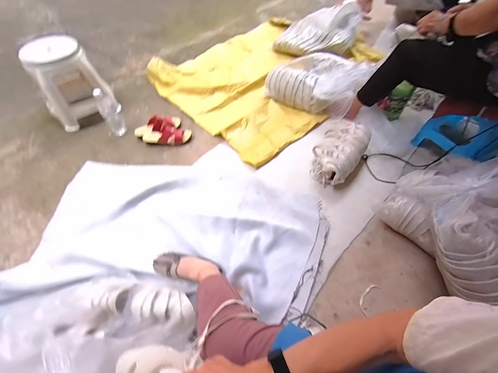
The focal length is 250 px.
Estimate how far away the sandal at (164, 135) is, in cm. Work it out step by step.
Edge pixels: (143, 133), (191, 138)
Actual size ~ 23.0 cm
Size in the image = sqrt((191 - 143)**2 + (138 - 133)**2) = 48 px
Depth = focal length * actual size / size in the image = 250 * 23.0 / 48 = 119.8 cm
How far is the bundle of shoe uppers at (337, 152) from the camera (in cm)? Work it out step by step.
Edge pixels: (359, 123), (319, 182)
Actual size ~ 32.5 cm
Size in the image = sqrt((359 - 319)**2 + (182 - 123)**2) = 71 px
Depth = focal length * actual size / size in the image = 250 * 32.5 / 71 = 114.4 cm
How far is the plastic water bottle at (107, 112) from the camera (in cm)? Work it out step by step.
Edge pixels: (95, 87), (124, 134)
Actual size ~ 25.9 cm
Size in the image = sqrt((124 - 95)**2 + (134 - 87)**2) = 55 px
Depth = focal length * actual size / size in the image = 250 * 25.9 / 55 = 117.7 cm
